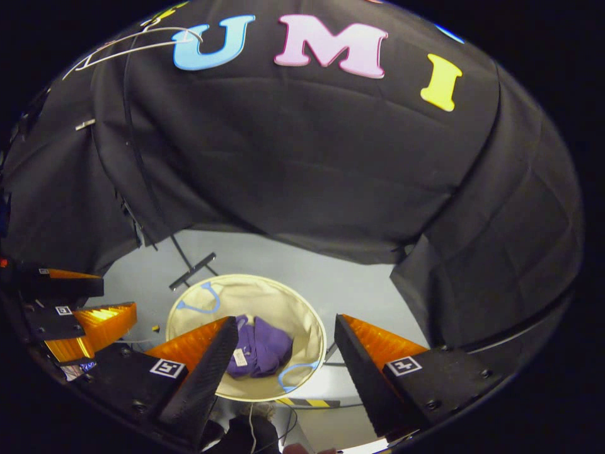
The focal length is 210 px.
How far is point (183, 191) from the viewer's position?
0.79 m

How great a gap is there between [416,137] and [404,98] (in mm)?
178

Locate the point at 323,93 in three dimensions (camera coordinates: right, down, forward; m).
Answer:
(0.079, -0.482, 0.508)

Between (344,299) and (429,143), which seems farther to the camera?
(344,299)

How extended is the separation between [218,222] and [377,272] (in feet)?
2.92

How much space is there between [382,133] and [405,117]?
12.0 centimetres

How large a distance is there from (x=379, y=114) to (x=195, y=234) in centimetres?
106.5

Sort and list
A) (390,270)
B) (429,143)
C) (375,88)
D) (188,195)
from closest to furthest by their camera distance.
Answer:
(375,88) → (429,143) → (188,195) → (390,270)

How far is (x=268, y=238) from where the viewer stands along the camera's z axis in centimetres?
103.5

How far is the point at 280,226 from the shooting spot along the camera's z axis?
3.067 feet

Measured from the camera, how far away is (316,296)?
89.7 cm

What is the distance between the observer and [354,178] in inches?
29.12

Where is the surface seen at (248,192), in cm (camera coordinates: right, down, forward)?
(-22.1, -16.5, 80.0)

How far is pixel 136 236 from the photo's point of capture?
947 mm

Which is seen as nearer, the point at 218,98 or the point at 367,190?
the point at 218,98

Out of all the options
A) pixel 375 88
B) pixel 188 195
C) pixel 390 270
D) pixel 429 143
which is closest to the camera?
pixel 375 88

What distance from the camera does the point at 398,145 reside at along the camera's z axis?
0.63 metres

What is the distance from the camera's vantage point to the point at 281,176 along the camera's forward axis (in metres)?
0.74

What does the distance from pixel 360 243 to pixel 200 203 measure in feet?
2.69

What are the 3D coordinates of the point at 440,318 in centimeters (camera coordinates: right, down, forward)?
(73.4, 52.5, 76.9)

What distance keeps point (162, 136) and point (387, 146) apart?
2.915ft

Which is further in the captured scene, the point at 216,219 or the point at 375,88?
the point at 216,219

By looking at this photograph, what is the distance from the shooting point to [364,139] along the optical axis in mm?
620
